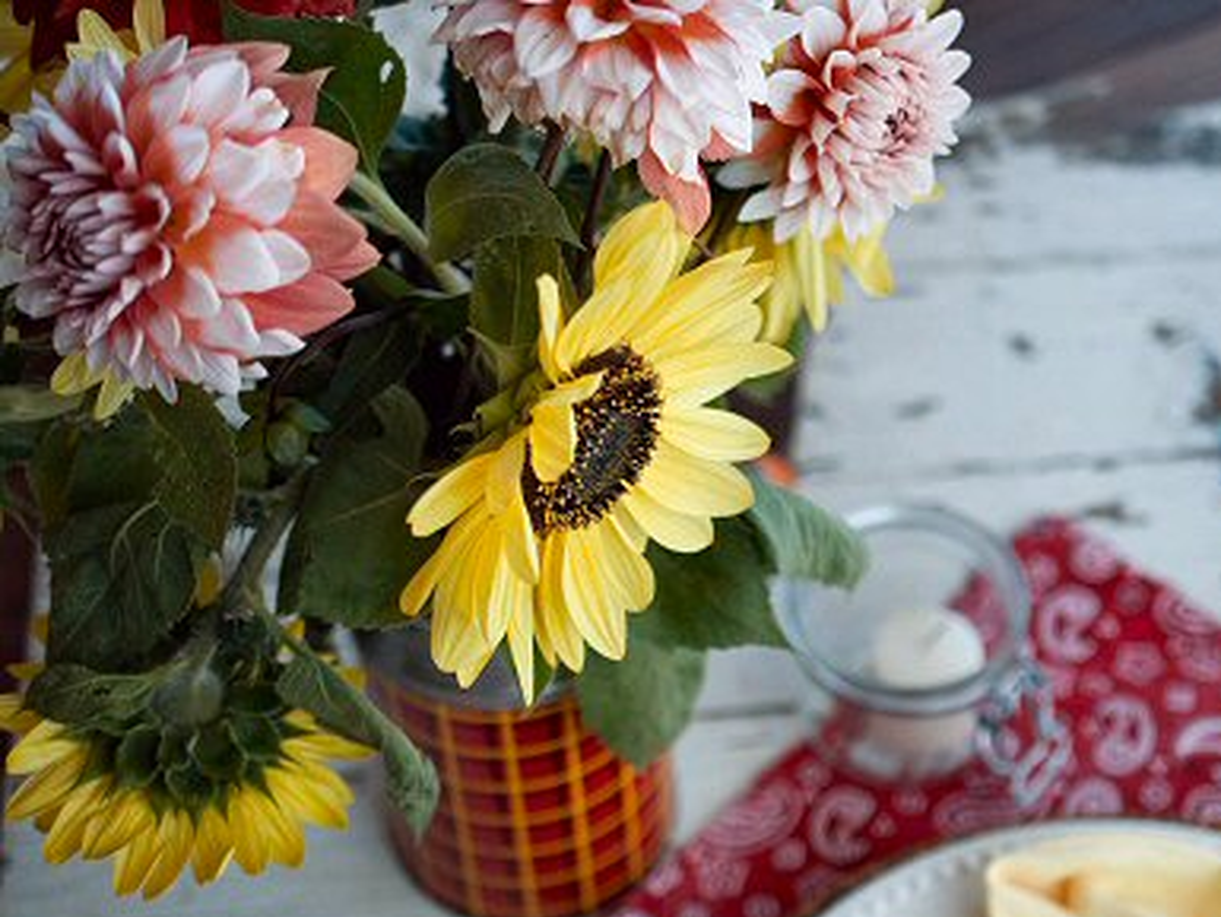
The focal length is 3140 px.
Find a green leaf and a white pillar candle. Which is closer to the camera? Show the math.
Green leaf: at (359, 521), depth ≈ 87.7 cm
White pillar candle: at (918, 671), depth ≈ 116.6 cm
Comparison: 87.7 < 116.6
Closer: green leaf
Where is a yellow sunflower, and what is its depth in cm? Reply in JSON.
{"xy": [600, 458], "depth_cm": 87.1}
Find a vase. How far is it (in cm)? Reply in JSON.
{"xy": [515, 791], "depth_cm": 107.6}
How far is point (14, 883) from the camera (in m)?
1.152
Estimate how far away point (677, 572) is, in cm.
94.5
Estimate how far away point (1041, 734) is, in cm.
117.8
